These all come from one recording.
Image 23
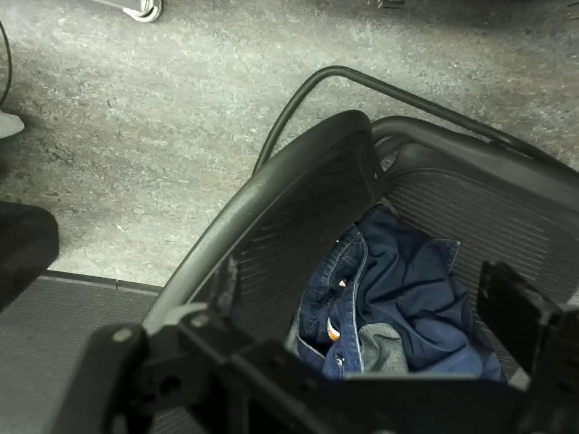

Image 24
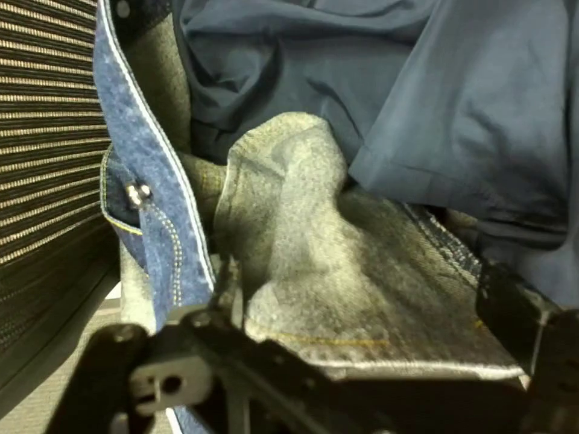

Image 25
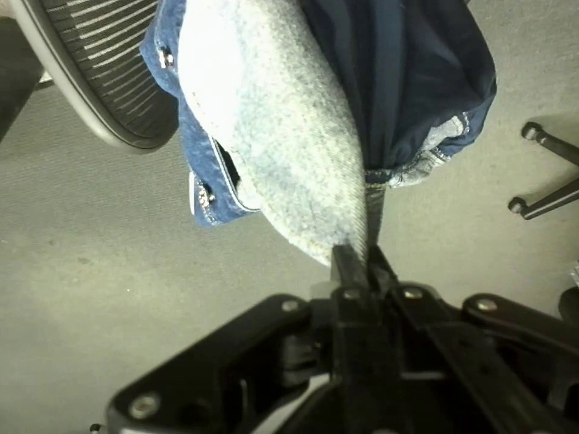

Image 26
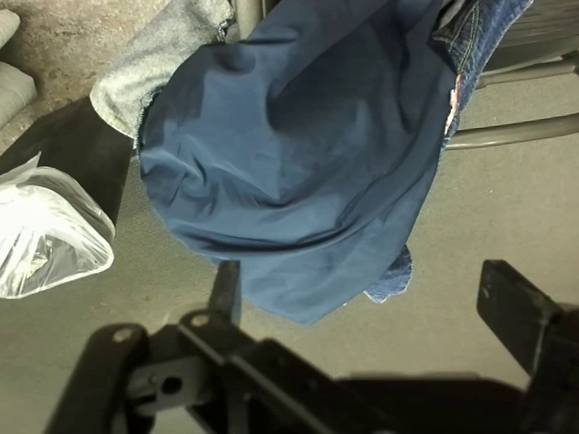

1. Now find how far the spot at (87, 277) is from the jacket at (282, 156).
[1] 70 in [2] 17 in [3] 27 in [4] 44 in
[1]
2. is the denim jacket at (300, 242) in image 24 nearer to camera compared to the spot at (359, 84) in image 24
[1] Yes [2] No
[1]
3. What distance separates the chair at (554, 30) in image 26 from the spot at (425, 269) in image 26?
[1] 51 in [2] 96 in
[1]
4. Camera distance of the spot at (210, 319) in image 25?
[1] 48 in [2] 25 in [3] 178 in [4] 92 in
[4]
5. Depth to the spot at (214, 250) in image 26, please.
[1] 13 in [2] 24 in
[1]
